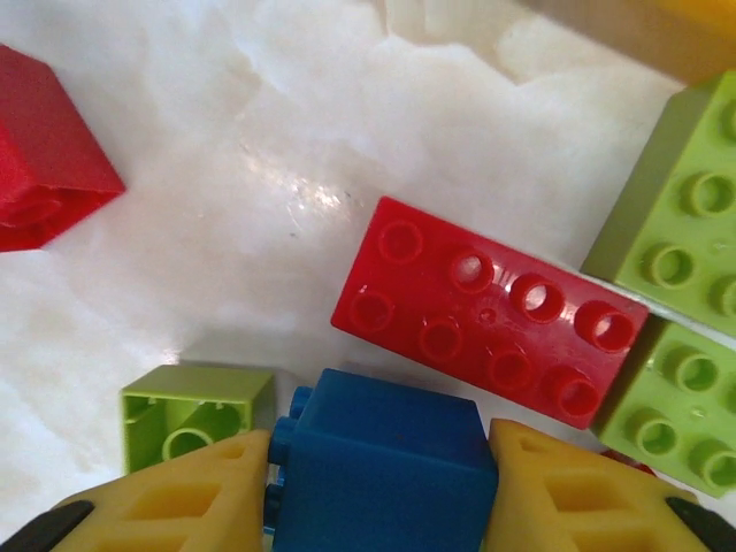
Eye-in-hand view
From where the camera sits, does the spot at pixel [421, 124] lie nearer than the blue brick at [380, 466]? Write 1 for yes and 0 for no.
0

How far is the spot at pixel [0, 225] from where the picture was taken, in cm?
10.5 centimeters.

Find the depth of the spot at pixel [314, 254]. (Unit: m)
I'd estimate 0.120 meters.

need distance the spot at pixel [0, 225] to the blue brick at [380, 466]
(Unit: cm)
Close to 10.3 centimeters.

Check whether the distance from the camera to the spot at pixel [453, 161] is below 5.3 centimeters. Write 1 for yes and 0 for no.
0

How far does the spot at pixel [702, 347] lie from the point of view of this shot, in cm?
It's 9.6 centimeters away.

